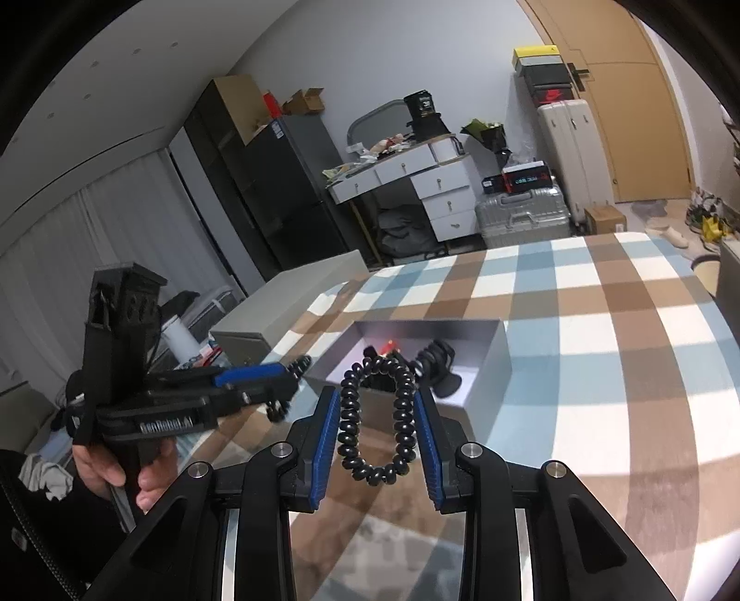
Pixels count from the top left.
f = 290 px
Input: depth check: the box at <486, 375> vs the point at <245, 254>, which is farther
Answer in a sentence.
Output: The point at <245, 254> is deeper.
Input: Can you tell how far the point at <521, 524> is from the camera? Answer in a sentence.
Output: Its depth is about 0.131 meters.
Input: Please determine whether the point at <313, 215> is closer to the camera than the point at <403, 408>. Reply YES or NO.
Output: NO
